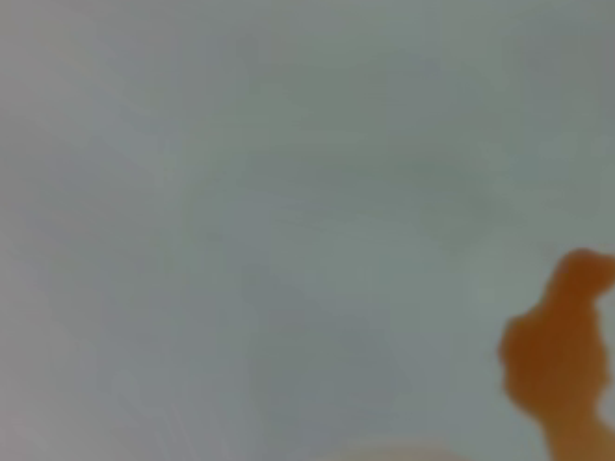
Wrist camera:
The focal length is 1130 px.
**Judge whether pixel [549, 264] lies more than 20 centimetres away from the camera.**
yep

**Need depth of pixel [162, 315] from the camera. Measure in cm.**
35.5

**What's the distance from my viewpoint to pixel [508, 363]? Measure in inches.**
14.5

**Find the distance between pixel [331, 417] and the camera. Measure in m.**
0.345

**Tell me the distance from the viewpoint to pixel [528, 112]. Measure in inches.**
17.4

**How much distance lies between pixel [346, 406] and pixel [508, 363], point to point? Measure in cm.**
5.9

